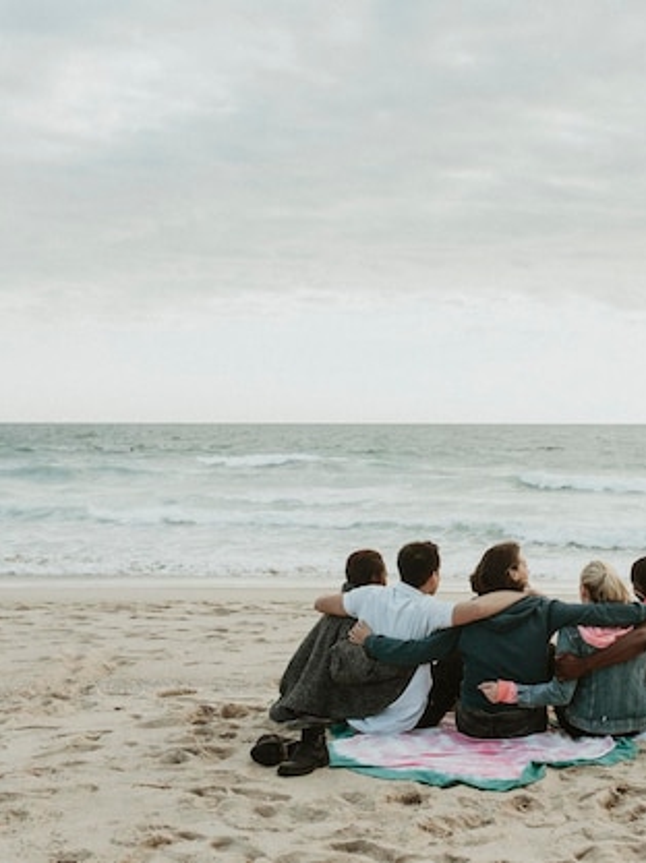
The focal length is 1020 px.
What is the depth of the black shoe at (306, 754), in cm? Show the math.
Edge pixels: (278, 764), (328, 764)
True size across the view ≈ 24.0 cm
Size in the image = 328 - 278 = 50 px
Depth = focal length × true size / size in the image = 1020 × 24.0 / 50 = 489.6 cm
